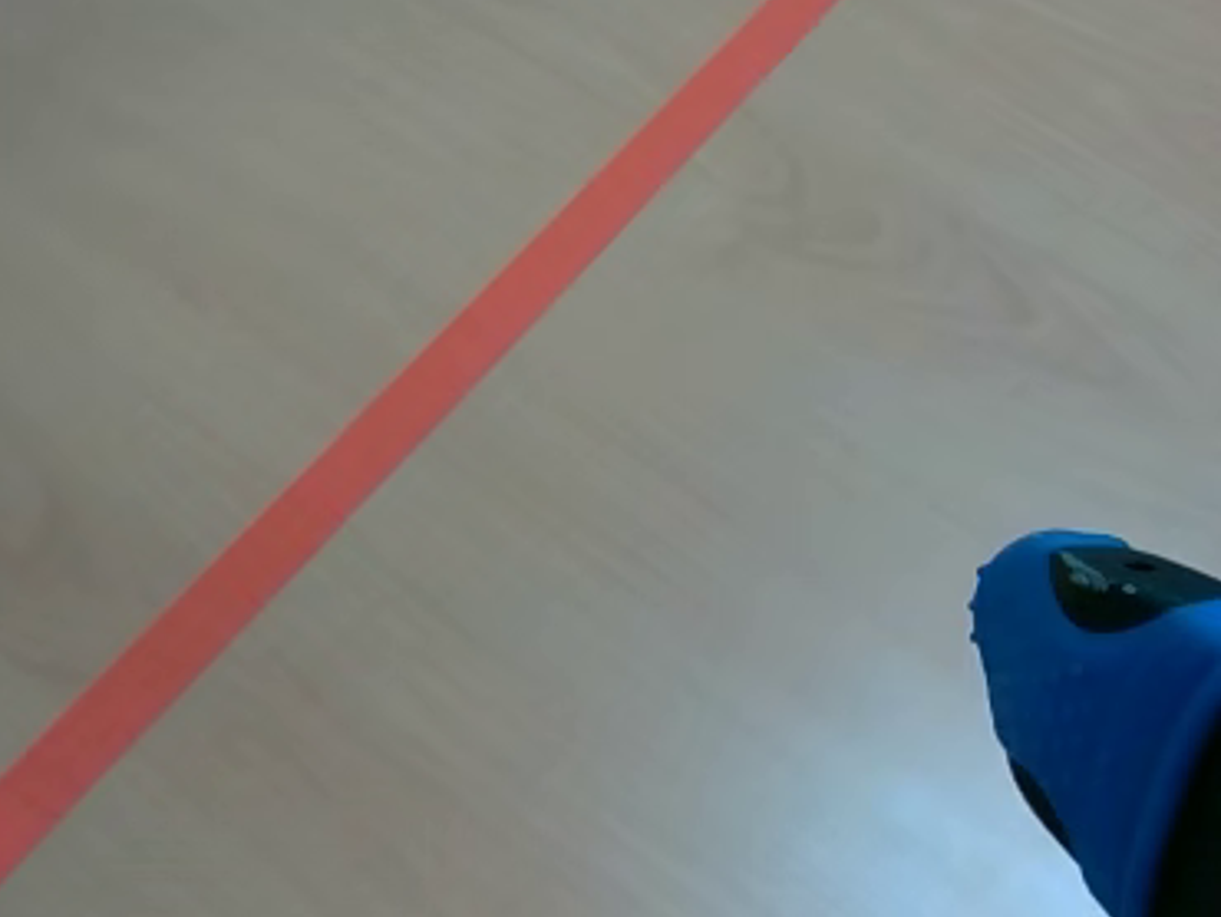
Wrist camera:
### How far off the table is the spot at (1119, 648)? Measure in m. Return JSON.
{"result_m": 0.231}

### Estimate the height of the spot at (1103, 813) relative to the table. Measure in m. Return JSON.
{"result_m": 0.223}

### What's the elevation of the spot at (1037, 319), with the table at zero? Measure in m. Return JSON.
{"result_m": 0.000}

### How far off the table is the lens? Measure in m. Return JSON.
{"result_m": 0.315}

